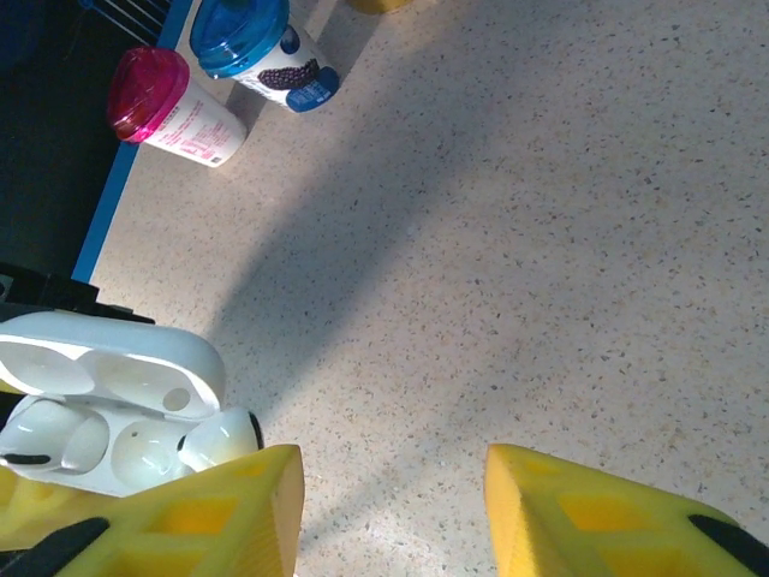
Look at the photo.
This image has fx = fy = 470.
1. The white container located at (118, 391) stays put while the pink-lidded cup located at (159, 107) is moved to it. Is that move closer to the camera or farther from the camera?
Closer
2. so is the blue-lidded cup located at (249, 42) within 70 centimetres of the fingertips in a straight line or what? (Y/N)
Y
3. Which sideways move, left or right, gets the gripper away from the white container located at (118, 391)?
Right
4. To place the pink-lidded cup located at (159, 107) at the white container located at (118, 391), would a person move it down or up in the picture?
Down
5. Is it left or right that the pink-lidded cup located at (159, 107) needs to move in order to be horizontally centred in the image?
Right
